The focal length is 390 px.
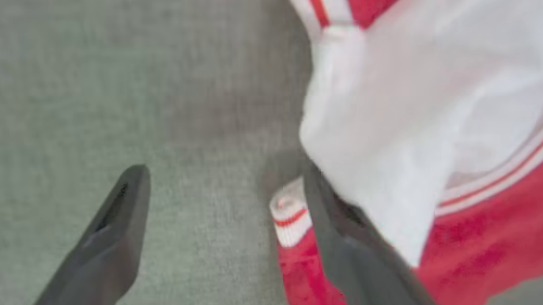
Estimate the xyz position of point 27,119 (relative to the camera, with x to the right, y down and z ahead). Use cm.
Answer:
(-8.3, -1.1, 12.4)

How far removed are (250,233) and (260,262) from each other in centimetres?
1.5

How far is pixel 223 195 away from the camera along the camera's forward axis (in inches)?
5.63

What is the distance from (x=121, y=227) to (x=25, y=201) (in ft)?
0.258

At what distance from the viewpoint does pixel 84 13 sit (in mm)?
114

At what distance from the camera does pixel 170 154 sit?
13.4cm

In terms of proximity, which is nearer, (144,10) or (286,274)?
(144,10)

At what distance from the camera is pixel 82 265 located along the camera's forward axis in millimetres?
72

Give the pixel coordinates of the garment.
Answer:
[518,79]

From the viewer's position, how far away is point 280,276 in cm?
16.2

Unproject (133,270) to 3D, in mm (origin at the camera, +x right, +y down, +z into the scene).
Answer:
(-30, 26, 85)

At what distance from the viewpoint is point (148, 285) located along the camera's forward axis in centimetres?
15.7

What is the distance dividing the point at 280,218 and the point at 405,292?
0.076m

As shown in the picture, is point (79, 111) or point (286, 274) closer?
point (79, 111)

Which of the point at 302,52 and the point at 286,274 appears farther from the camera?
the point at 286,274

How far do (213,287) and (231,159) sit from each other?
0.058 meters

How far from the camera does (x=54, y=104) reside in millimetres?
123

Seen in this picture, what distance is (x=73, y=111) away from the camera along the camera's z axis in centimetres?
12.4
